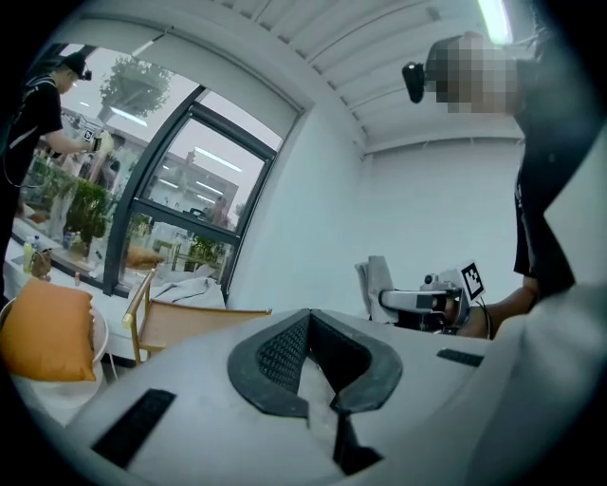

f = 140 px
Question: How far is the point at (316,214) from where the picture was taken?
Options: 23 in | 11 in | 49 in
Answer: 49 in

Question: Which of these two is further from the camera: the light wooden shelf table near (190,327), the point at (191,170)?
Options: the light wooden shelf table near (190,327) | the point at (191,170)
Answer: the point at (191,170)

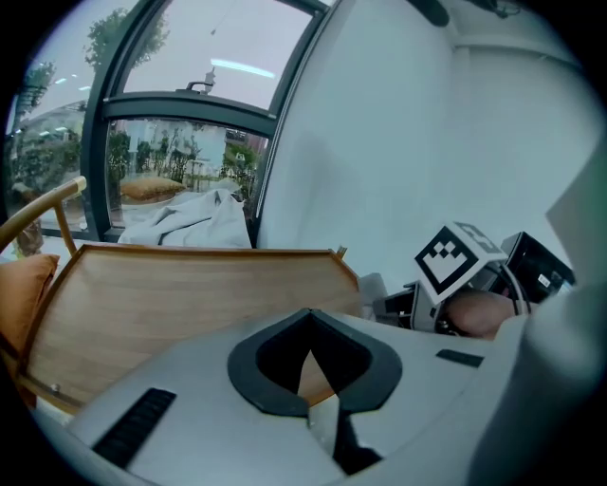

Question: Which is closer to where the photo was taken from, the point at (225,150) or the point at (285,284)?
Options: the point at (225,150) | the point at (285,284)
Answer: the point at (285,284)

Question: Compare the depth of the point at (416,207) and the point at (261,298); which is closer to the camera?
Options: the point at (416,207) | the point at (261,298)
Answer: the point at (261,298)

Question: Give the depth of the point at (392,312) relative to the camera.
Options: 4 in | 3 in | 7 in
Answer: 7 in

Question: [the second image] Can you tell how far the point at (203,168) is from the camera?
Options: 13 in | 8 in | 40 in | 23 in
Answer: 23 in

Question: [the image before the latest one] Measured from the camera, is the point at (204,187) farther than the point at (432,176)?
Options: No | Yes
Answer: No

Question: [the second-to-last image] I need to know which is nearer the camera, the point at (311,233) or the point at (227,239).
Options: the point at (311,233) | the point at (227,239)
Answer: the point at (227,239)

